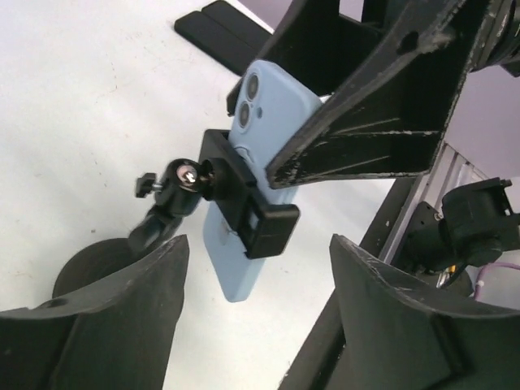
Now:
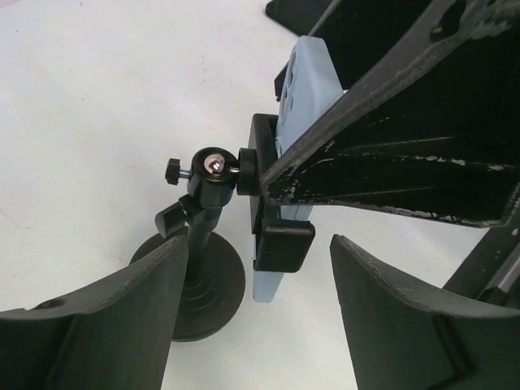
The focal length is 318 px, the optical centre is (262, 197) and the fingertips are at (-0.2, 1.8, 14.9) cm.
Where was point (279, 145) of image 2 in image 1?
[244, 151]
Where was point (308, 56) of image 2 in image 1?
[277, 74]
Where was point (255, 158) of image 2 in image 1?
[226, 164]
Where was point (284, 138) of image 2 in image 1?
[253, 142]
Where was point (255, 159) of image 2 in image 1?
[226, 166]
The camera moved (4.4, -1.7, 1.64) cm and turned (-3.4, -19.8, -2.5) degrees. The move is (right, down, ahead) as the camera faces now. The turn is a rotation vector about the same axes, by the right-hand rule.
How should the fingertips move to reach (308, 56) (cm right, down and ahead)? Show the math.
Same point in image 1: (277, 74)
Lens distortion: small
Corrected for the turn = (277, 74) rotated by (3.4, 19.8, 2.5) degrees = (402, 43)
Parallax in x = 402 - 308 = 94 px
Pixels from centre = 402 - 262 = 140 px
Depth = (focal length * move right - pixels from centre * move ahead) / parallax = (318 * 4.4 - 140 * 1.64) / 94 = (1399.2 - 229.6) / 94 = 1169.6 / 94 = 12.4 cm
Right of the camera = (x - centre x) * depth / focal length = (308 - 262) * 12.4 / 318 = 1.8 cm
Down from the camera = (y - centre y) * depth / focal length = (56 - 197) * 12.4 / 318 = -5.5 cm
From the fingertips = (right, down, depth) - fingertips = (1.8, -5.5, 12.4) - (-0.2, 1.8, 14.9) = (2.0, -7.3, -2.5) cm
If I closed now, would that point be between the fingertips? no
